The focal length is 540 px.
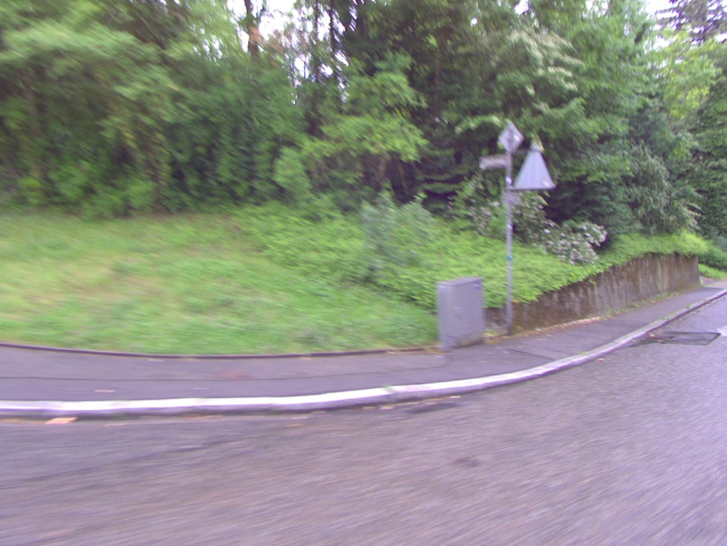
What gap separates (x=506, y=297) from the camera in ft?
33.8

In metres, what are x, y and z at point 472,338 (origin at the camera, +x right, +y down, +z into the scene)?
(1.73, 1.00, 8.91)

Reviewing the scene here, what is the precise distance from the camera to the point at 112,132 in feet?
37.3

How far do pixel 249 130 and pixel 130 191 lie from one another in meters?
2.79

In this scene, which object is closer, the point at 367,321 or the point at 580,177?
the point at 367,321

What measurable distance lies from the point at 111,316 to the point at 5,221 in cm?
541

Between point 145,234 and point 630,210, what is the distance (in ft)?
46.1

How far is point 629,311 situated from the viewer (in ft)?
46.7

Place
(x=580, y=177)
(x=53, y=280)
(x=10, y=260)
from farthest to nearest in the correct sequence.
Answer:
(x=580, y=177) → (x=10, y=260) → (x=53, y=280)

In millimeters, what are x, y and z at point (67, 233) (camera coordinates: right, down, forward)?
(-5586, -720, 9902)

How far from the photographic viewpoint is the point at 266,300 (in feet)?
27.5

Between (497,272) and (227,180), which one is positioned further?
(227,180)

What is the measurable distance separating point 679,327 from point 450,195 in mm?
6338

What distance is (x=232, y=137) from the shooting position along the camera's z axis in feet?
37.8

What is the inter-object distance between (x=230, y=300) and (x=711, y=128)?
3640cm

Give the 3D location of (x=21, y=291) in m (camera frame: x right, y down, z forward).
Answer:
(-4.90, 0.26, 7.51)

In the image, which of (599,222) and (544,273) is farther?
(599,222)

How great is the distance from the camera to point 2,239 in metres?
9.39

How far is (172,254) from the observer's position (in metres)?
9.47

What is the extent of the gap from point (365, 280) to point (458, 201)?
4241mm

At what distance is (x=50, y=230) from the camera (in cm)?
994

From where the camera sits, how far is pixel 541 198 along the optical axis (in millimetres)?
12808

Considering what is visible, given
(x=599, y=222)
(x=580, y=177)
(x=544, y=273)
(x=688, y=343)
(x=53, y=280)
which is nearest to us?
(x=53, y=280)
